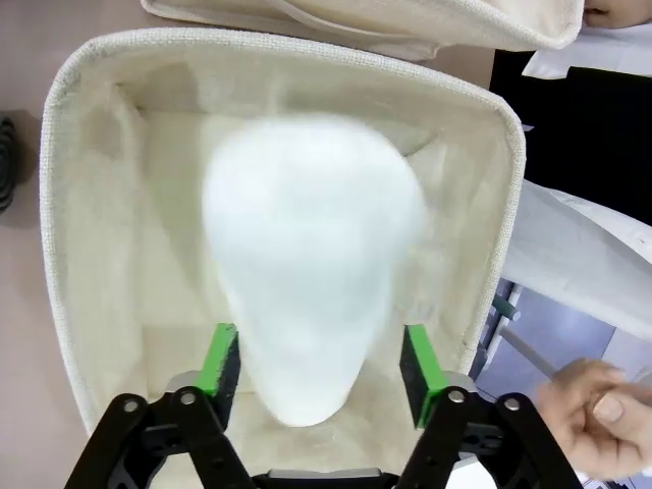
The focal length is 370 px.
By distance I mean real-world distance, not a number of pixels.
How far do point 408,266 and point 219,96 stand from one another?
0.571 ft

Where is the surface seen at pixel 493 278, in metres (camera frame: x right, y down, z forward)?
(0.093, 0.015, 0.192)

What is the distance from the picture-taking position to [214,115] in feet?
0.739

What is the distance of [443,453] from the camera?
78mm

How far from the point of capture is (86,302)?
0.153 meters

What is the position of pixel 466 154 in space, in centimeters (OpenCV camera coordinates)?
(8.6, -5.9, 21.2)

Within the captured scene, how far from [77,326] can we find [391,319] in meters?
0.223

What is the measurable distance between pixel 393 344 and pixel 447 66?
0.228 metres

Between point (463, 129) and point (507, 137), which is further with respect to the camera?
point (463, 129)

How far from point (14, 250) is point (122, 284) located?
10.7 centimetres

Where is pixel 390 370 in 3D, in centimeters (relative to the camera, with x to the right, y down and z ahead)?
(5.4, 10.0, 30.0)

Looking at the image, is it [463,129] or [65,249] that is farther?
[463,129]

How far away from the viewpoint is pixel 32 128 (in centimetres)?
18.6

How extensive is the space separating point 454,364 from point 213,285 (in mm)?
177

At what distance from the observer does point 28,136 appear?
0.611ft

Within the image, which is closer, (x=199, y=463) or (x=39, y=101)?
(x=199, y=463)

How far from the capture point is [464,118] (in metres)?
0.189

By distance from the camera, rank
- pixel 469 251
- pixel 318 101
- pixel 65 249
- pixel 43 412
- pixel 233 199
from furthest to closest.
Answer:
pixel 43 412 > pixel 469 251 > pixel 318 101 > pixel 233 199 > pixel 65 249

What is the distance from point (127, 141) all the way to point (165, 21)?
0.282ft

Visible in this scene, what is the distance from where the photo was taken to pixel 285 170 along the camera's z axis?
6.57 inches

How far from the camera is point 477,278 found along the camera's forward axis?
0.661ft

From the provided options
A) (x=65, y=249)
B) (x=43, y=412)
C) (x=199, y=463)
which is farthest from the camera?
(x=43, y=412)

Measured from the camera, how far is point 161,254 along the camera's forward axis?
24.6cm
